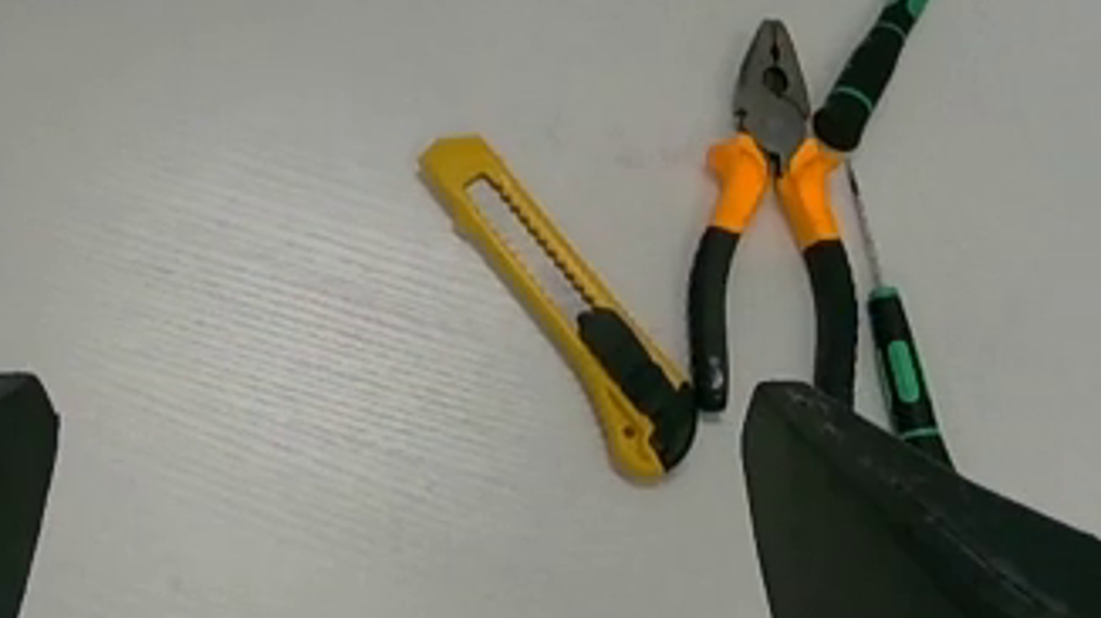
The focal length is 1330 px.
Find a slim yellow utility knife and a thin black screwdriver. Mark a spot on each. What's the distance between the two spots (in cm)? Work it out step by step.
Slim yellow utility knife: at (636, 386), depth ≈ 40.3 cm
Thin black screwdriver: at (900, 352), depth ≈ 41.8 cm
Difference across the image ≈ 8.6 cm
Depth difference = 41.8 − 40.3 = 1.5 cm
Total distance = √(difference across the image² + depth difference²) = √(8.6² + 1.5²) = 8.7 cm
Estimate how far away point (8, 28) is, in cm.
43.9
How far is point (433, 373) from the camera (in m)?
0.411
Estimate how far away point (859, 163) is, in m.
0.454
